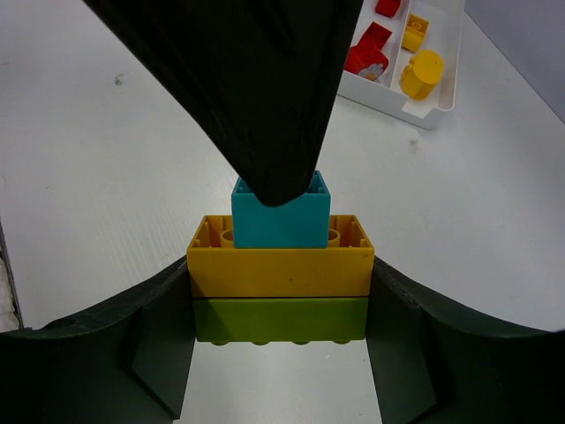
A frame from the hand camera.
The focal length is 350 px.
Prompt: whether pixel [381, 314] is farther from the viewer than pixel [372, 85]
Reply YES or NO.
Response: NO

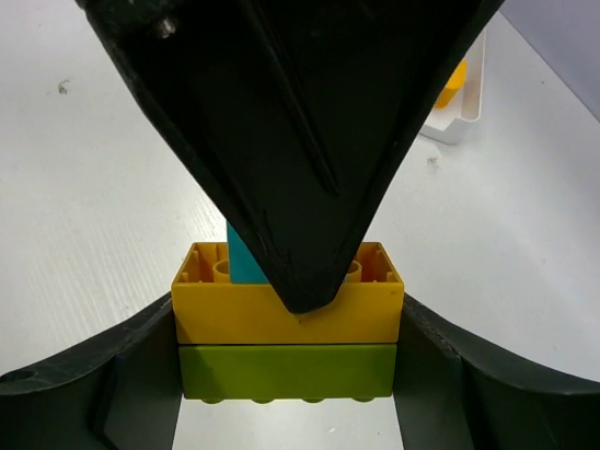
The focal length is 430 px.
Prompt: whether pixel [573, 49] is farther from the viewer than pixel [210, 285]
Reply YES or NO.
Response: YES

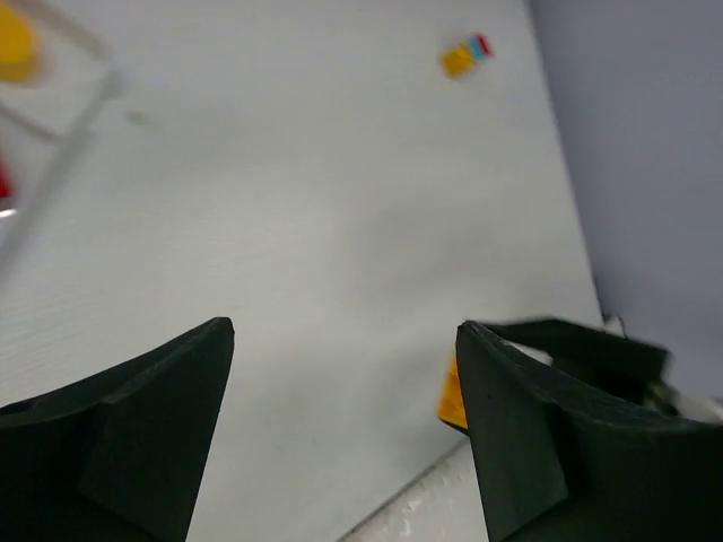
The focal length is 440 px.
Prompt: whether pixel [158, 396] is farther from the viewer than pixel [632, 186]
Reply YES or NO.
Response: NO

